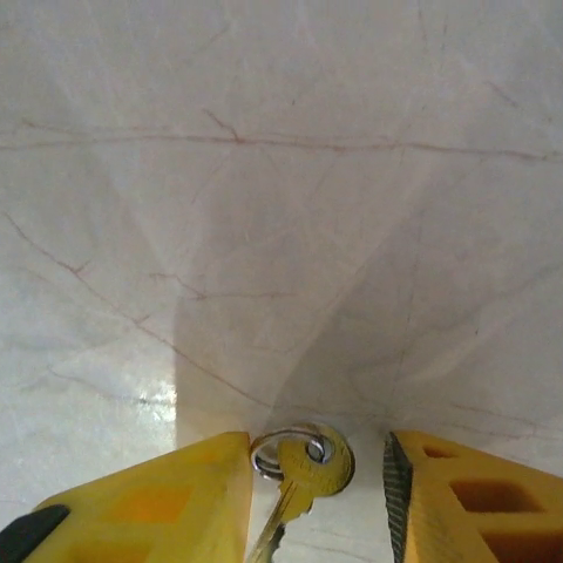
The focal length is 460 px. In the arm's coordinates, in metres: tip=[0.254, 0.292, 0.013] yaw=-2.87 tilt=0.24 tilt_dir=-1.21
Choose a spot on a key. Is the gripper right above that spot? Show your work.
Key: pixel (311, 477)
Going straight down, the gripper lands at: (319, 456)
Gap right in the picture ≈ -0.002 m
Gap up in the picture ≈ -0.005 m
Picture right, in the arm's axes = (cos(yaw), sin(yaw)) = (cos(-2.87), sin(-2.87)) = (-0.963, -0.268)
Picture up, in the arm's axes = (-sin(yaw), cos(yaw)) = (0.268, -0.963)
Move = gap right × picture right + gap up × picture up = -0.002 × (-0.963, -0.268) + (-0.005) × (0.268, -0.963) = (0.001, 0.005) m
New position = tip + move = (0.254, 0.292) + (0.001, 0.005) = (0.255, 0.297) m
Distance to move = √(0.001² + 0.005²) = 0.005 m
Lined up (within 0.02 m)? 0.005 < 0.02, so yes
